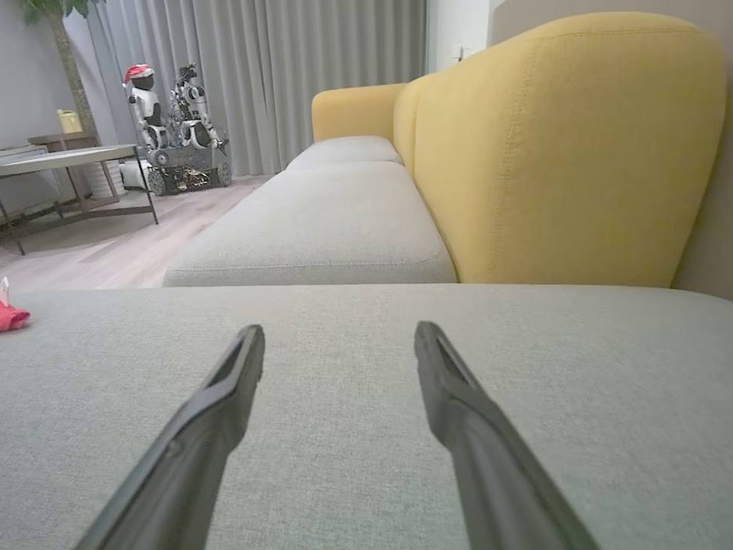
- How far does the point at (390, 228) lie from the point of view of this shot? (in centimeters)
- 76.3 centimetres
- Depth check: which is nearer the camera, the point at (166, 257) or the point at (644, 523)?
- The point at (644, 523)
- What's farther from the viewpoint: the point at (636, 329) or the point at (557, 164)?
- The point at (557, 164)
- Need the closer of the point at (477, 322) and the point at (139, 38) to the camera.
- The point at (477, 322)
- How distant is the point at (644, 523) from the point at (636, 329)? (in centimeters)
- 22.0 centimetres
- Determine the distance from the point at (557, 164) to the point at (477, 322). (in centimeters)
- 29.1 centimetres
